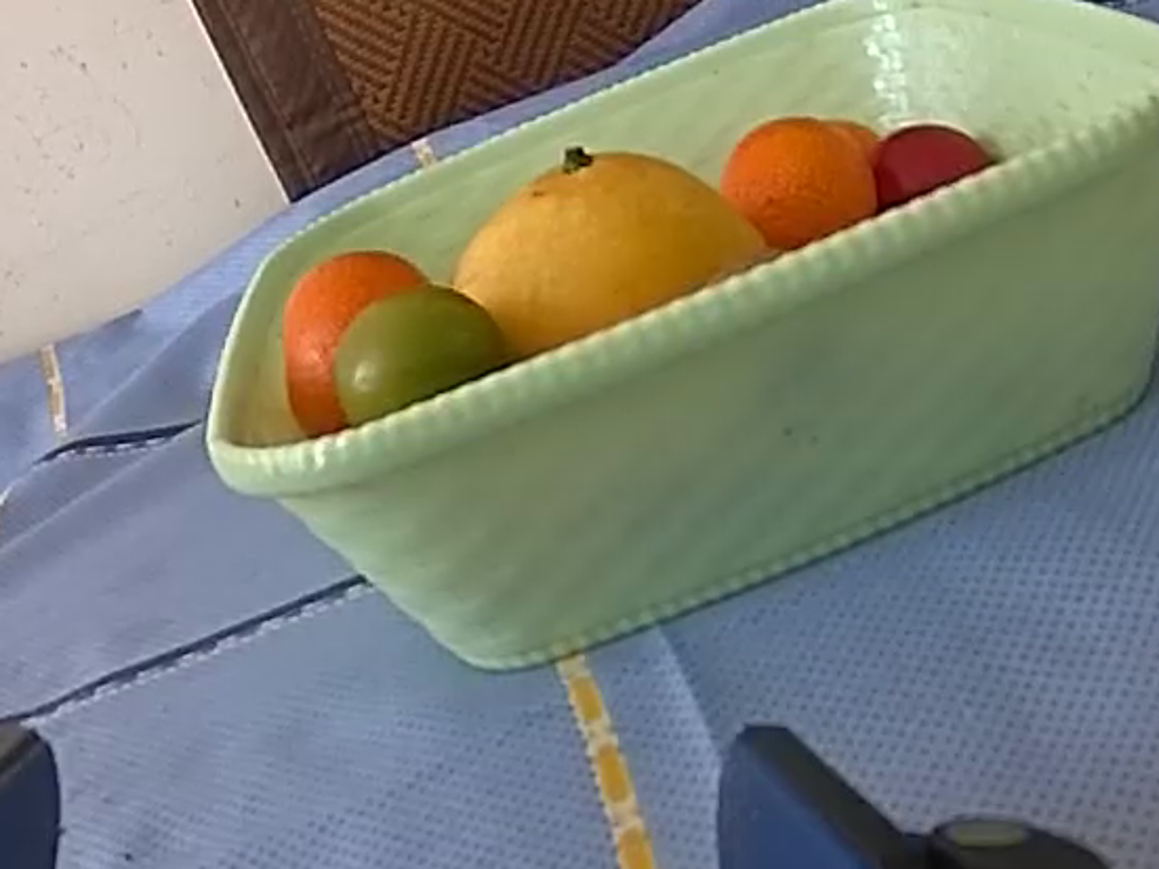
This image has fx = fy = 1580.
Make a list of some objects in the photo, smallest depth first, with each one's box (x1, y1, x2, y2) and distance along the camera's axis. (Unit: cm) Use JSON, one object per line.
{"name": "green lime", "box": [332, 286, 509, 425], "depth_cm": 24.6}
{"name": "yellow round fruit", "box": [452, 149, 768, 358], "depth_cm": 25.7}
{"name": "orange fruit", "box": [282, 250, 429, 438], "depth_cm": 27.5}
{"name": "orange fruit", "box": [719, 118, 877, 250], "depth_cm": 29.5}
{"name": "dark red fruit", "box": [871, 124, 997, 210], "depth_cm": 29.9}

